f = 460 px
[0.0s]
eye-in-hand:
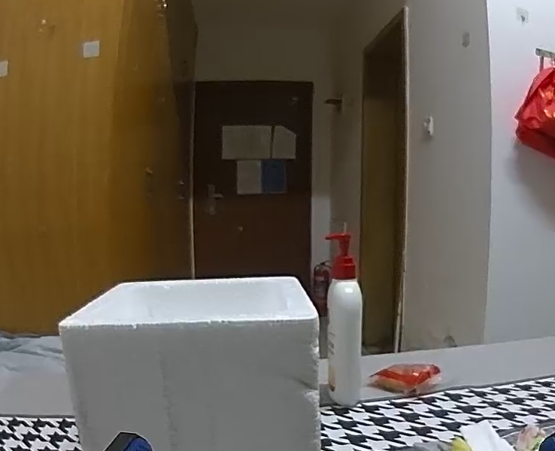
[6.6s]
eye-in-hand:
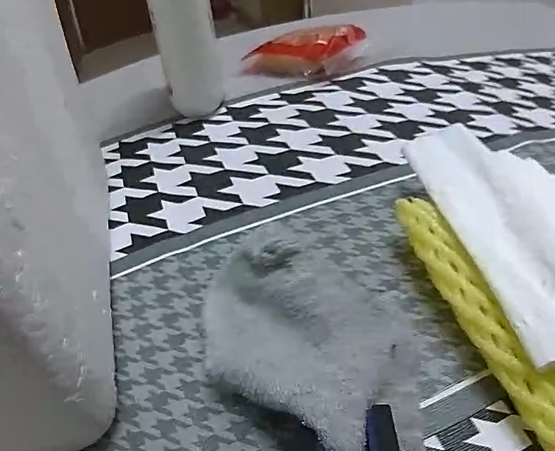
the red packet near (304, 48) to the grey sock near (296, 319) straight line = 23 cm.
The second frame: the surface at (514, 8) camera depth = 47 cm.
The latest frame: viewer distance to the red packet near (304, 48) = 31 cm.
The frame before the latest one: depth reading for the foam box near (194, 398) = 29 cm.
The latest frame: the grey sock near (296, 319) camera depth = 14 cm.
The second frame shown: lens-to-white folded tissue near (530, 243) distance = 13 cm.
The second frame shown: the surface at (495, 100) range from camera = 27 cm.
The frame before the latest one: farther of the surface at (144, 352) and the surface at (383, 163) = The surface at (383, 163).
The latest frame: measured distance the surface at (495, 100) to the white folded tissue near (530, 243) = 18 cm.
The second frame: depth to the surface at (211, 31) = 27 cm.
